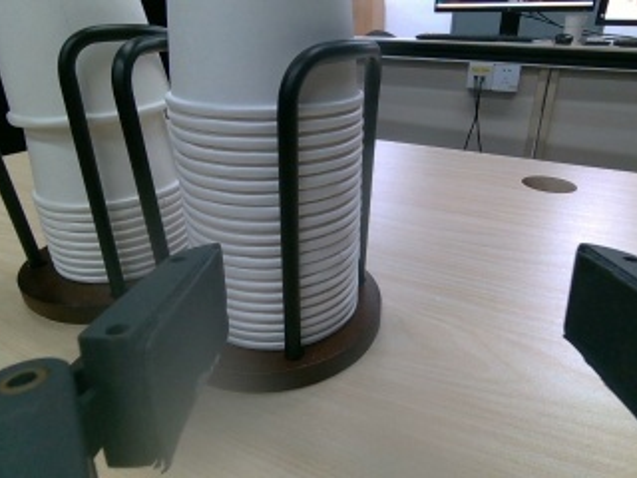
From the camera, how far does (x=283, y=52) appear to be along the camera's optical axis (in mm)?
137

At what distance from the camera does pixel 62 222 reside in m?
0.22

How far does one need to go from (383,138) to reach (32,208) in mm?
1521

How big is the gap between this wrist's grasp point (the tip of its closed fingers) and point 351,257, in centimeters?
7.8

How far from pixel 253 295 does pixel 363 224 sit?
67 mm

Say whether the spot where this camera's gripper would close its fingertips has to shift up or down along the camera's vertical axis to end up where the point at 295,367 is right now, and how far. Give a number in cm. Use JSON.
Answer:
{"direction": "down", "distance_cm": 4.3}

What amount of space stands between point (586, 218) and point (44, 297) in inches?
14.34

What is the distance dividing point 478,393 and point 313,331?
0.240ft

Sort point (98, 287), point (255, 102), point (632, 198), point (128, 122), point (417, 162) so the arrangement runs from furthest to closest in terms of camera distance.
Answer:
point (417, 162) > point (632, 198) > point (98, 287) > point (128, 122) > point (255, 102)

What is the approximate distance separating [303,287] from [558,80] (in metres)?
1.56

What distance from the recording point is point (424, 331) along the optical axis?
20.9 centimetres

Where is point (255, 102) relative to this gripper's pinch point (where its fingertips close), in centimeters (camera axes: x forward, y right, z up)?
(2.9, -3.9, 5.2)

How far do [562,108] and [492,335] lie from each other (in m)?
1.50

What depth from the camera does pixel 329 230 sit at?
0.17 meters

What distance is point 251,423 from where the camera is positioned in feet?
0.54

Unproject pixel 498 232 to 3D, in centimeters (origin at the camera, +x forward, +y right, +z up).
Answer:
(30.3, 13.1, 0.5)

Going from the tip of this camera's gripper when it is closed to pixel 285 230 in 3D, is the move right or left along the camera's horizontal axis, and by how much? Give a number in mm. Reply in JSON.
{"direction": "left", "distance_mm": 30}

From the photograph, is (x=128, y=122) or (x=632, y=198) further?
(x=632, y=198)

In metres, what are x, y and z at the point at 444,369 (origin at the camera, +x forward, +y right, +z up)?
(0.186, 0.056, -0.057)

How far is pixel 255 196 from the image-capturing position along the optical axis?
153 millimetres

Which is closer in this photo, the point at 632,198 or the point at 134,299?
the point at 134,299

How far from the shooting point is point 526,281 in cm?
24.6

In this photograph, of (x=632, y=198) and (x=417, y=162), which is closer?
(x=632, y=198)

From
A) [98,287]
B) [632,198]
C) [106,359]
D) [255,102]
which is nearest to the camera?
[106,359]

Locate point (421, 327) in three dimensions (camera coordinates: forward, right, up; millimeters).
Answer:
(212, 52, -44)

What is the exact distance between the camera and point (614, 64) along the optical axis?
99.9cm

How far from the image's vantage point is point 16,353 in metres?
0.21
